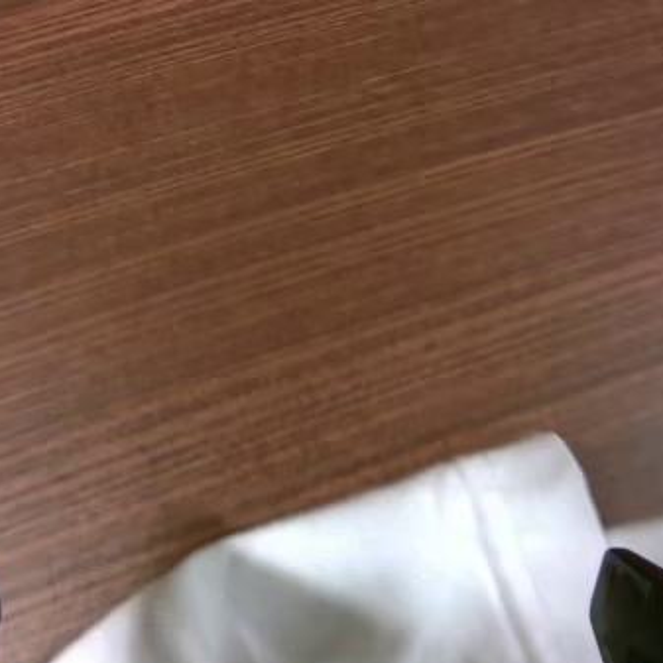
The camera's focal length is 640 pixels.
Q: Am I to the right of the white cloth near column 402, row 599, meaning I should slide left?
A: No.
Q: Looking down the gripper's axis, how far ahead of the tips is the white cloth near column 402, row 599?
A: Approximately 3.0 cm.
